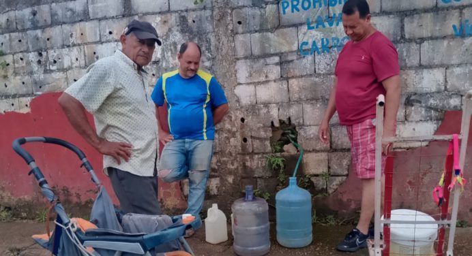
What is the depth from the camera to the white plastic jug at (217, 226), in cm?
363.5
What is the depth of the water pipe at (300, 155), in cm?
368.0
